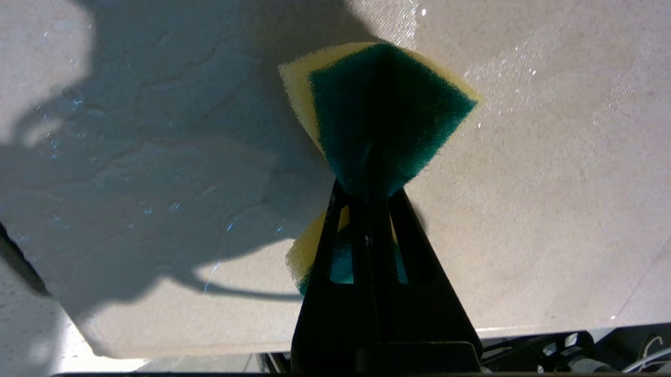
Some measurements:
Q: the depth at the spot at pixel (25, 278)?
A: about 24.6 centimetres
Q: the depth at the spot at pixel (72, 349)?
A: about 27.7 centimetres
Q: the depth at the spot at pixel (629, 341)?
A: about 72.1 centimetres
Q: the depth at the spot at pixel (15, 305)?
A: about 24.9 centimetres
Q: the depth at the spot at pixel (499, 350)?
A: about 51.2 centimetres
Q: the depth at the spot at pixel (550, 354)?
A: about 52.6 centimetres
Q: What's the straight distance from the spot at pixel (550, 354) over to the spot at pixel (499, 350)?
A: about 8.8 centimetres
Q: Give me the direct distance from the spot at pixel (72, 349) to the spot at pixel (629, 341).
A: about 96.9 centimetres
